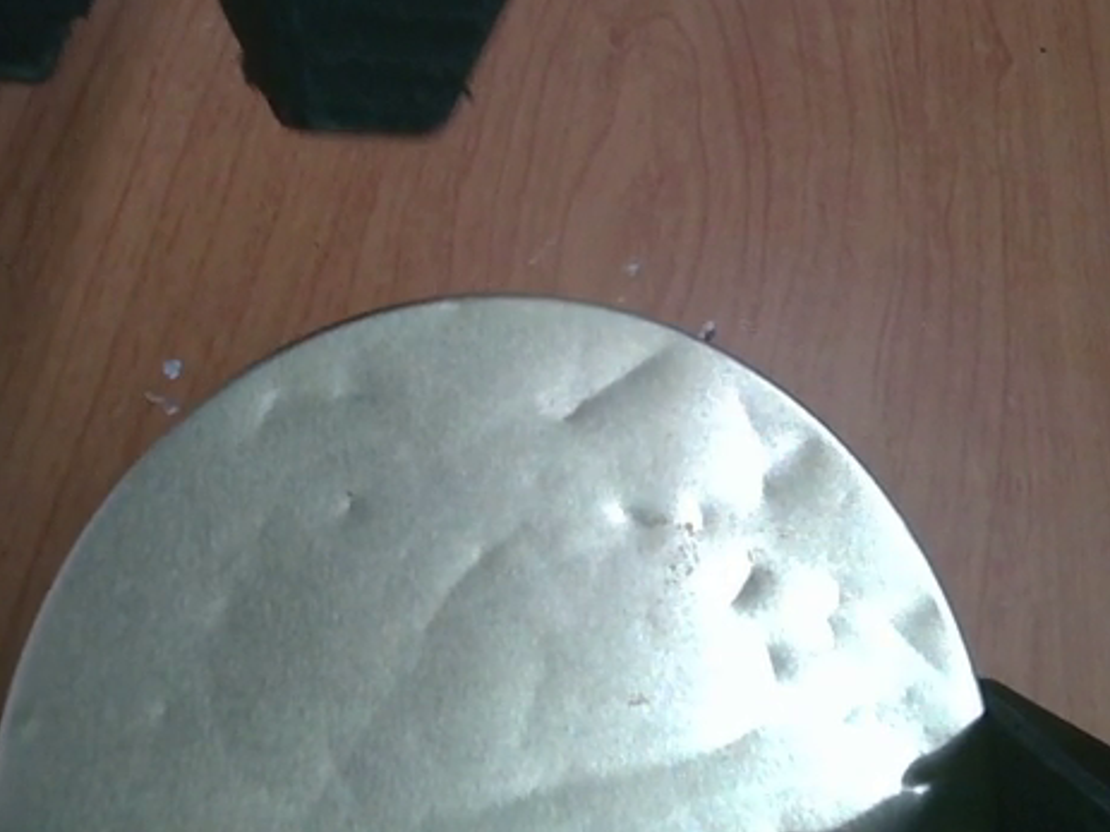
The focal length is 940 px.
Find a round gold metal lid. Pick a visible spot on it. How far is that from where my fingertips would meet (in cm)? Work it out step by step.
Where the fingertips would meet: at (527, 740), depth ≈ 9.5 cm
Round gold metal lid: at (499, 638), depth ≈ 7.7 cm
Forward = object depth − fingertip depth = 7.7 − 9.5 = -1.8 cm
Right of the fingertips ≈ -0.2 cm
Down from the fingertips ≈ -1.5 cm
Straight-line distance = √(forward² + right² + down²) = √((-1.8)² + (-0.2)² + (-1.5)²) = 2.4 cm
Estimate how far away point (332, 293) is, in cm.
16.6
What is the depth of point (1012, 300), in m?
0.199
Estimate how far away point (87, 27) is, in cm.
17.1
